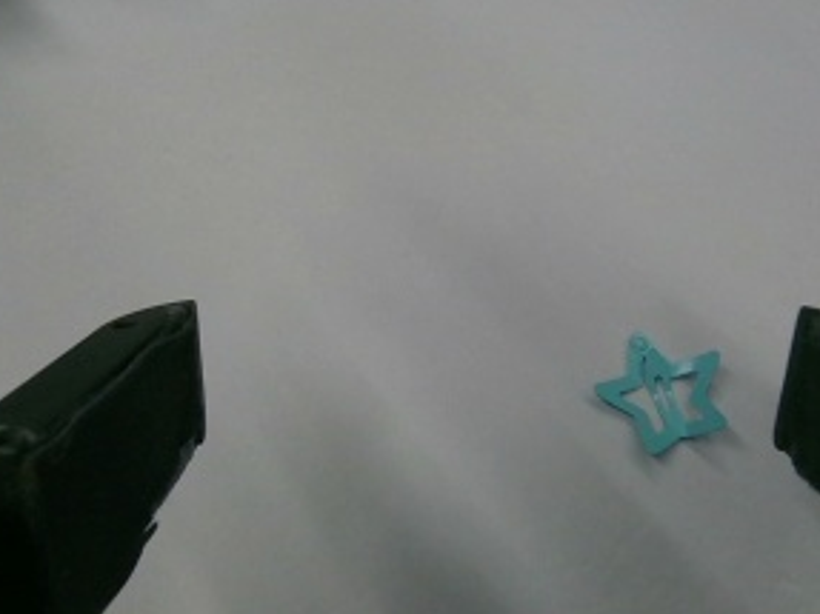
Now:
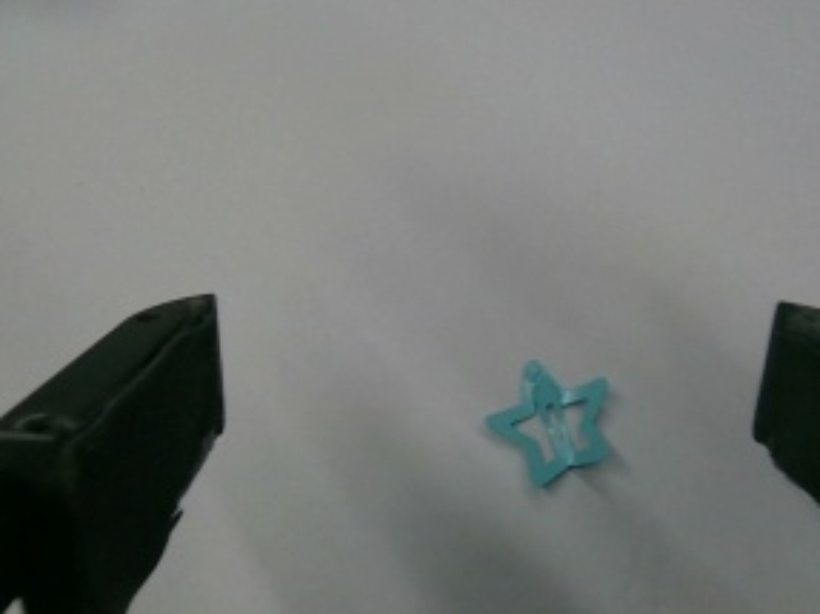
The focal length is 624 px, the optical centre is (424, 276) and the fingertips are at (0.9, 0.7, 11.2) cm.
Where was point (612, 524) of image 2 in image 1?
[728, 497]
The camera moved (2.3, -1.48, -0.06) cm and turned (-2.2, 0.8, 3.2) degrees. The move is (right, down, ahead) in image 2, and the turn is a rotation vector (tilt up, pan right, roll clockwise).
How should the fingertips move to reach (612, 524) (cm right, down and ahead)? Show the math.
Match in image 1: (728, 497)
Lens distortion: small
With the camera's turn undone = (728, 497) rotated by (2.2, -0.8, -3.2) degrees = (725, 452)
Parallax in x = 725 - 612 = 113 px
Pixels from centre = 725 - 424 = 301 px
Depth = (focal length × move right - pixels from centre × move ahead) / parallax = (624 × 2.3 - 301 × (-0.06)) / 113 = (1435.2 - (-18.06)) / 113 = 1453.26 / 113 = 12.9 cm
Right of the camera = (x - centre x) × depth / focal length = (612 - 424) × 12.9 / 624 = 3.9 cm
Down from the camera = (y - centre y) × depth / focal length = (524 - 276) × 12.9 / 624 = 5.1 cm
From the fingertips = (right, down, depth) - fingertips = (3.9, 5.1, 12.9) - (0.9, 0.7, 11.2) = (3.0, 4.4, 1.7) cm
If I closed now, would that point be between the fingertips? no
